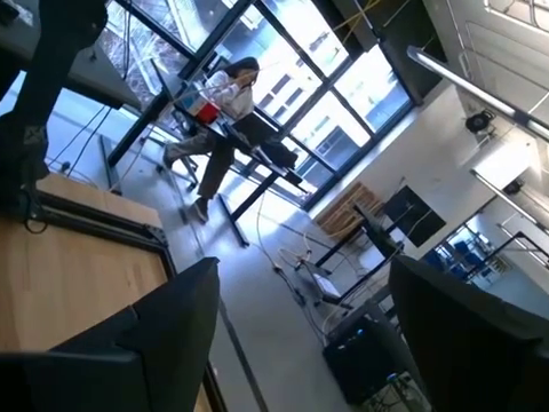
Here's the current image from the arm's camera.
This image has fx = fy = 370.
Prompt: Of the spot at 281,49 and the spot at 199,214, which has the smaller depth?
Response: The spot at 199,214

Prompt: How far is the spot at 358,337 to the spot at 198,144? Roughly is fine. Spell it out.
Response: Two hundred eleven centimetres

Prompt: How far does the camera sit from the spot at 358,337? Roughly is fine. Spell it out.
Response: Two hundred ninety-seven centimetres

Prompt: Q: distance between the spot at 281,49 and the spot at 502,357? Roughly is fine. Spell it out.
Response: Four hundred thirty-five centimetres

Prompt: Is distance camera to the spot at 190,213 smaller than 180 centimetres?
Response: No

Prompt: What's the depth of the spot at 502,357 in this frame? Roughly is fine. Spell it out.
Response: Six centimetres

